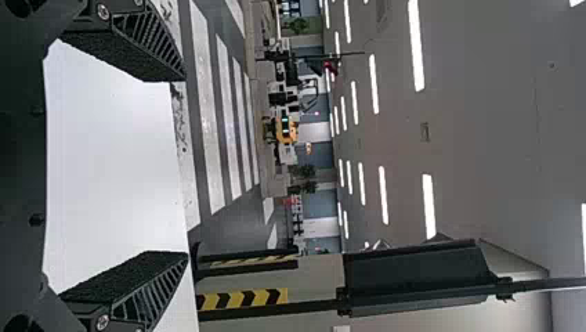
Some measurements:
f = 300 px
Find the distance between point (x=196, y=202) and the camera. 2729 millimetres.
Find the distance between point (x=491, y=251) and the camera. 2646 millimetres.
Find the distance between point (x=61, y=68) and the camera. 335 millimetres.
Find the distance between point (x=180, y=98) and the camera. 2560 millimetres.
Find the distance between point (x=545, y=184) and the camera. 2120 millimetres.
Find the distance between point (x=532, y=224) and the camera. 2270 millimetres.
